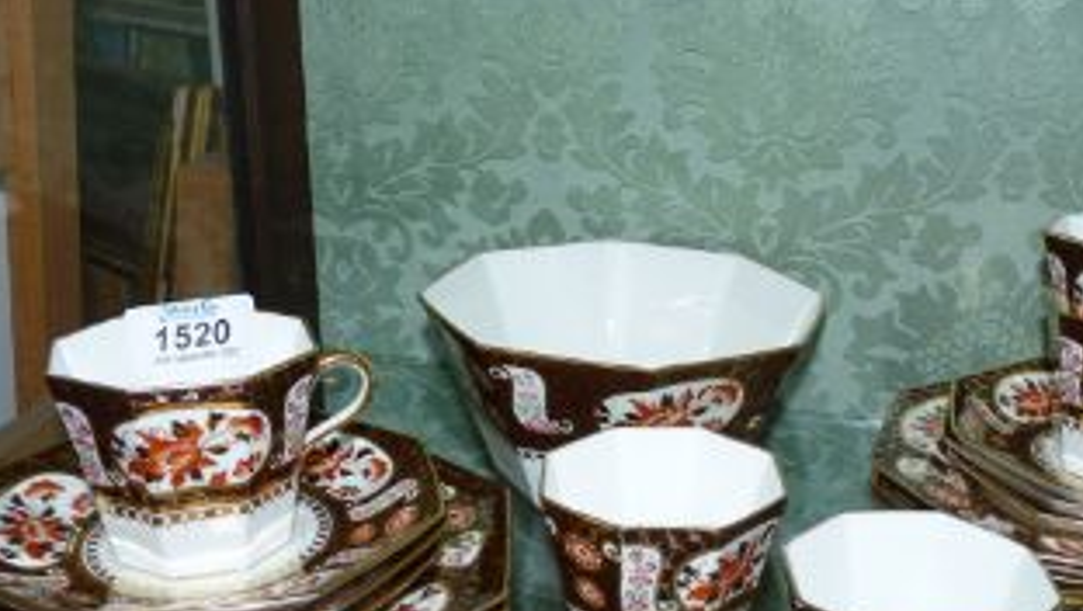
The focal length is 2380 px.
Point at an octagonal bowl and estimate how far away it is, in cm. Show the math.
Location: (616, 345)
Edges: (449, 352), (817, 328)
Apparent size = √((817 − 449)² + (352 − 328)²) = 369 px
Actual size ≈ 13.4 cm
Distance = focal length × actual size ÷ apparent size = 2380 × 13.4 ÷ 369 = 86.4 cm
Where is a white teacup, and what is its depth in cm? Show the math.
Location: (196, 442)
Edges: (81, 463), (366, 404)
Apparent size = √((366 − 81)² + (463 − 404)²) = 291 px
Actual size ≈ 8.4 cm
Distance = focal length × actual size ÷ apparent size = 2380 × 8.4 ÷ 291 = 68.7 cm
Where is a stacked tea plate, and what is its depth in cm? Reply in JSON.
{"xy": [206, 560], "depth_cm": 69.8}
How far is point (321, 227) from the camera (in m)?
0.942
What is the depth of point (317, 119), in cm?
92.4
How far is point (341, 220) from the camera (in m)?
0.940
